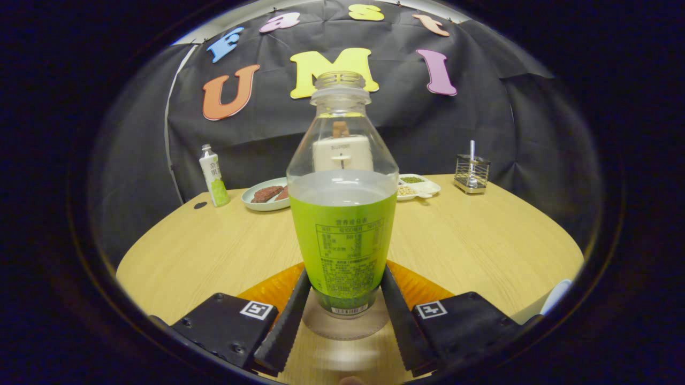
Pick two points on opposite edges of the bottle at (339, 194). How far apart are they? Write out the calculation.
Actual size ≈ 5.6 cm
Endpoints: (290, 201), (397, 187)
Size in the image = sqrt((397 - 290)^2 + (201 - 187)^2) = 108 px
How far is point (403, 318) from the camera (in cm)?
6.2
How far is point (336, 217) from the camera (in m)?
0.079
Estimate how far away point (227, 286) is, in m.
0.150
